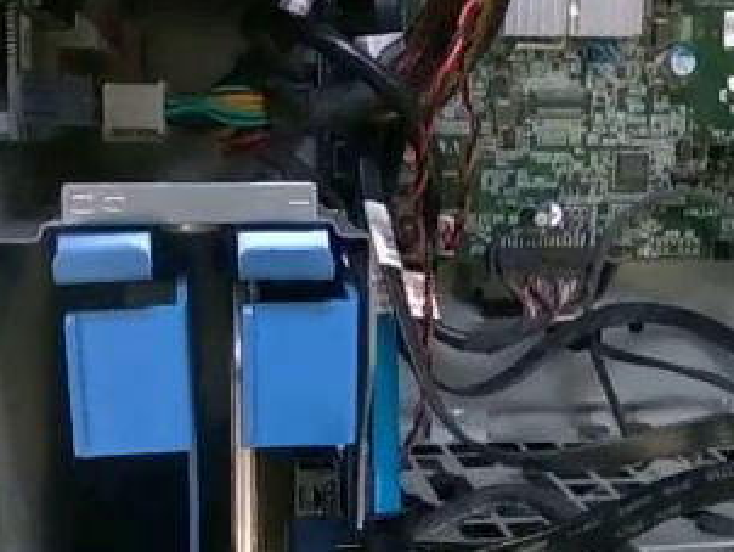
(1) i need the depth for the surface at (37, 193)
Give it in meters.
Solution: 0.17
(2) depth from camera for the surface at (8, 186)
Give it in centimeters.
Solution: 16
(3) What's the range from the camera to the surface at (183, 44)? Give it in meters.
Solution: 0.28
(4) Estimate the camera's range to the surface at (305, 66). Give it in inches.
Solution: 10
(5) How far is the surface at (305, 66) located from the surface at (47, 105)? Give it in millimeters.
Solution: 99
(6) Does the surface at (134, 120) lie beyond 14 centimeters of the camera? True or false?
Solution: True
